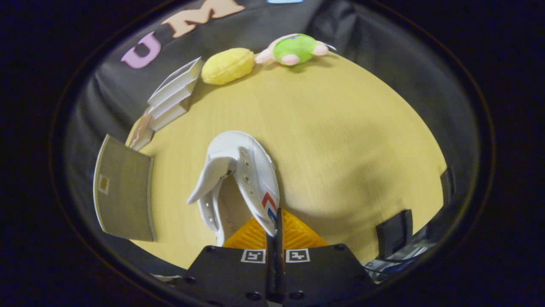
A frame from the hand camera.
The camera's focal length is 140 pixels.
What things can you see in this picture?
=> White shoe, yellow and green soft toys, grey box-like object, white folded item, letters, gripper
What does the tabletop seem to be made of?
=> It looks like light-coloured wood or a wood-effect surface.
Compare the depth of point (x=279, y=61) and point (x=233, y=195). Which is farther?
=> Point (x=279, y=61)
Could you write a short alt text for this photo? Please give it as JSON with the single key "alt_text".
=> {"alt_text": "Fisheye view of a gripper reaching toward a white shoe on a light tabletop, with soft toys behind it"}
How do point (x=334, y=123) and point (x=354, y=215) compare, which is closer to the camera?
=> Point (x=354, y=215)
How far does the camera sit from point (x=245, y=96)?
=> Approx. 30.0 cm
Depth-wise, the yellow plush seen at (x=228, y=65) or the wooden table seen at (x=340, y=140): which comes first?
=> The wooden table
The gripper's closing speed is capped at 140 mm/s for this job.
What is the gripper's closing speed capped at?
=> 140 mm/s
